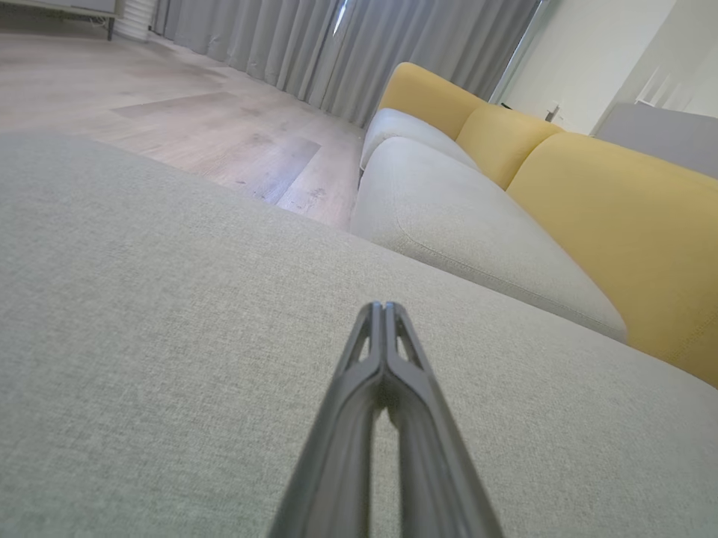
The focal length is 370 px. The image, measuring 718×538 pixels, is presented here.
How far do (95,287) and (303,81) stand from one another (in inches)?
141.05

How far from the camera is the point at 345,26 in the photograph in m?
3.143

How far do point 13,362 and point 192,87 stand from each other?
2.450 m

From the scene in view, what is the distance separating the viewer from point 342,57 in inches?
127.93

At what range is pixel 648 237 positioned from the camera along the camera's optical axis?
799 millimetres

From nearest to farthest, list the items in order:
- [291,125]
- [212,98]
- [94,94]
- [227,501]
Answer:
[227,501], [94,94], [212,98], [291,125]

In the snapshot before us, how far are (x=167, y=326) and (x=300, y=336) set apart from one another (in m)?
0.074

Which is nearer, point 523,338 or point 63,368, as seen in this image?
point 63,368

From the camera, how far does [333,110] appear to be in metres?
3.447

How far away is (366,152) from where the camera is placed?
71.19 inches

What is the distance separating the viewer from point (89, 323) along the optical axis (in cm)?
18.8

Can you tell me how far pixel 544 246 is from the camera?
83.5 centimetres

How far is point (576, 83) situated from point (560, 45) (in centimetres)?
59.1

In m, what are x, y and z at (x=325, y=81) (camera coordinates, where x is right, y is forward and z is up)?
(-0.292, 3.334, 1.675)

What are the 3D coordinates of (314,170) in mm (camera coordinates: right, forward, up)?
(-214, 1817, 477)

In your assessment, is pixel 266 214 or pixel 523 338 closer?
pixel 523 338

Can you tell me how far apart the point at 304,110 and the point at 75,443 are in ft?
10.540

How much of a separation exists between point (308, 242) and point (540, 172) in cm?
132.7

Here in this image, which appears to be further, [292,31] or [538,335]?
[292,31]

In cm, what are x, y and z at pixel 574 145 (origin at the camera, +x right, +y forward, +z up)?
(78.4, 129.7, 45.3)

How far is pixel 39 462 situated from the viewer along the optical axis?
13.2 cm

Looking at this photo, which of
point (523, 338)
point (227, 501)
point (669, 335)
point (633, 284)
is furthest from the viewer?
point (633, 284)

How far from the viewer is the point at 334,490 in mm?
55
